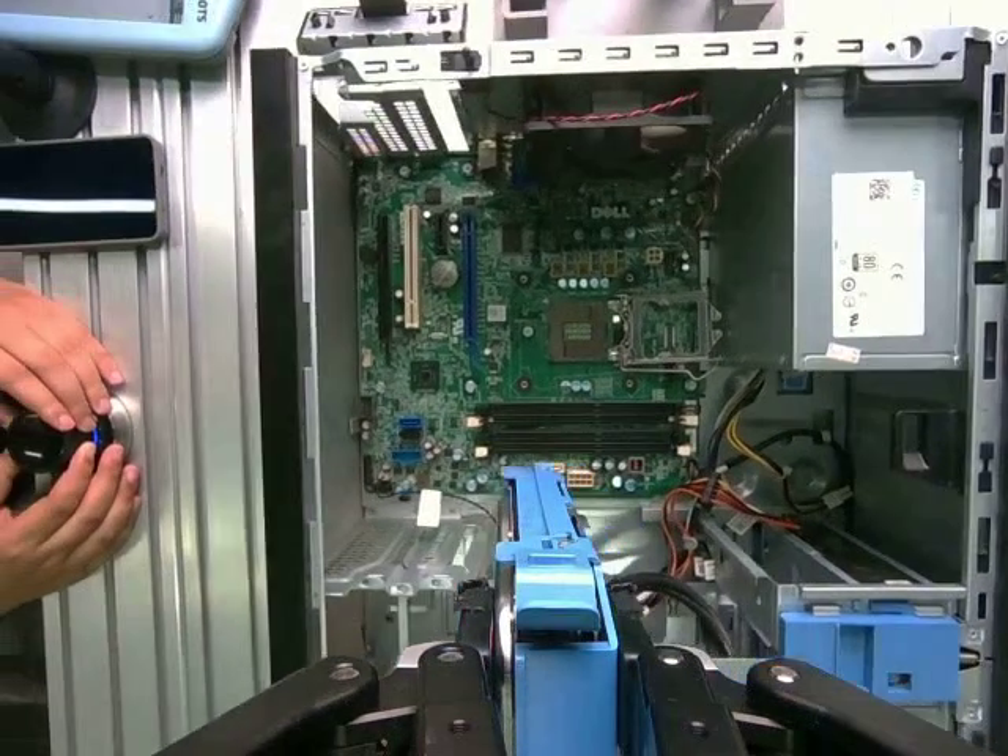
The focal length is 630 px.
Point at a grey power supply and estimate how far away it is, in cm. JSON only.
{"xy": [882, 237], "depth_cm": 29.4}
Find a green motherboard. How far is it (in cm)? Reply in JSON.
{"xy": [537, 317], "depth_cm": 44.5}
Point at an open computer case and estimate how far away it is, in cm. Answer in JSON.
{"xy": [334, 323], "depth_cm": 40.7}
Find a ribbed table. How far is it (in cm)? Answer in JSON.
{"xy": [199, 473], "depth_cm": 48.5}
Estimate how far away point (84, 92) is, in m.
0.467
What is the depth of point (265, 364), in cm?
29.8
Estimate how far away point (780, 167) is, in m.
0.310
